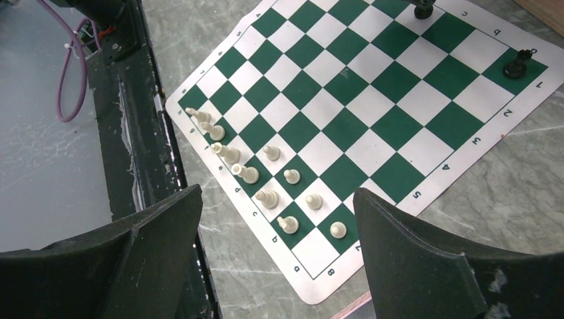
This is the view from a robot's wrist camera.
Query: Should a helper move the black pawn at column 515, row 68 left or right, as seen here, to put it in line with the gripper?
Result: left
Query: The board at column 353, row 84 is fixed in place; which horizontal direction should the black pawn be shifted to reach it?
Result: left
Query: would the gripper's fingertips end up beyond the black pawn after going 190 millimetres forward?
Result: Yes.
